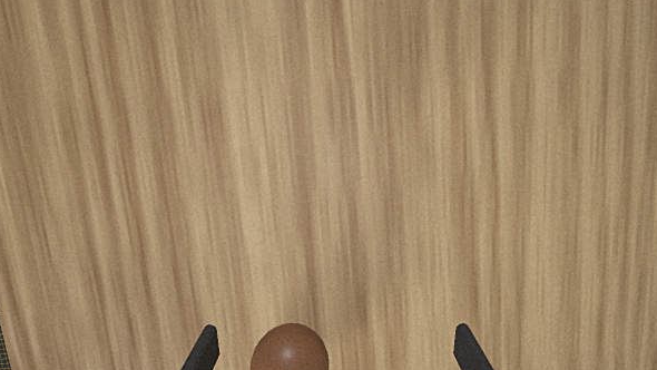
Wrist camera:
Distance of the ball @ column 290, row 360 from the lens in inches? 6
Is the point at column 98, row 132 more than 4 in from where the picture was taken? Yes
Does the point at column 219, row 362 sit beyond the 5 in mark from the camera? Yes
